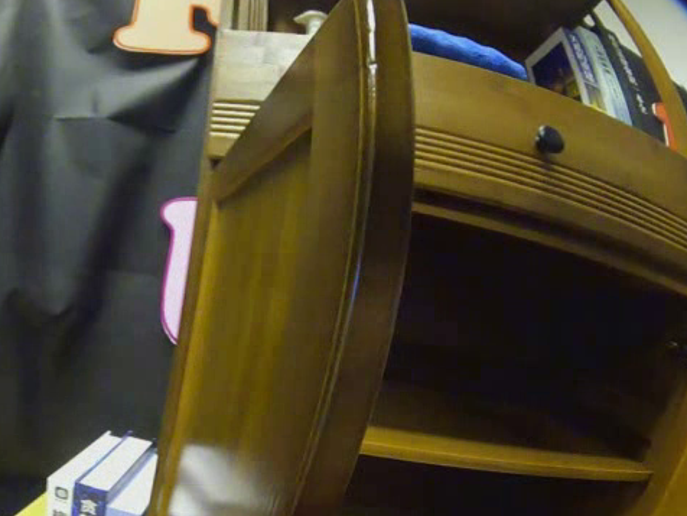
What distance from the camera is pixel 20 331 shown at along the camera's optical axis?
22.34 inches

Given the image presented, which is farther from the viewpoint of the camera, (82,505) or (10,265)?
(10,265)

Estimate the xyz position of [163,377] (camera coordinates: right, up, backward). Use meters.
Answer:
(-0.278, -0.215, -0.661)

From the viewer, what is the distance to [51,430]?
602mm

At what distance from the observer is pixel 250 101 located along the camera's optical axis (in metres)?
0.361

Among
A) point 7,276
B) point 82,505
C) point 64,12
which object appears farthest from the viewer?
point 64,12

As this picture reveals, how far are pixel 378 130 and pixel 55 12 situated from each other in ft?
2.769

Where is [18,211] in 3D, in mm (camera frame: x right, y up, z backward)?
(-476, 100, -569)

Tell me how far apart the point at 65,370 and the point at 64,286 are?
6.49 inches

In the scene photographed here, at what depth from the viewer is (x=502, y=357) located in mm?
710

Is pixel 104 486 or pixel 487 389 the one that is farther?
pixel 487 389

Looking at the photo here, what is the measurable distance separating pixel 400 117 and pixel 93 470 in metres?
0.445

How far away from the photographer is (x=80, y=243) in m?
0.616

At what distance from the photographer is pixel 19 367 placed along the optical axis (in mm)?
561

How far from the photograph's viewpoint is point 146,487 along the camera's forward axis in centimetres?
36.9

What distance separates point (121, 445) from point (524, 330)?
626 millimetres

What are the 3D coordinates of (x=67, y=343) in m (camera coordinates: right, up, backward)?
(-0.430, -0.148, -0.616)

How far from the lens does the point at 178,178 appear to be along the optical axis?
681 mm

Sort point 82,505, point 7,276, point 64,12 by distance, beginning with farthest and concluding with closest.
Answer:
1. point 64,12
2. point 7,276
3. point 82,505

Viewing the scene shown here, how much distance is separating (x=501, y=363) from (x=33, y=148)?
32.83 inches

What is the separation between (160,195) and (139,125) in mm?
142

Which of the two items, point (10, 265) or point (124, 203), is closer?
point (10, 265)

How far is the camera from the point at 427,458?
14.60 inches
